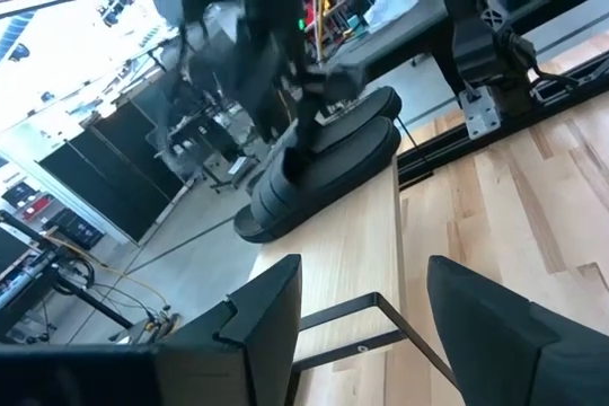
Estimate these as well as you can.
The lateral correction needed for the textured footbed at (290, 199) is to the left.
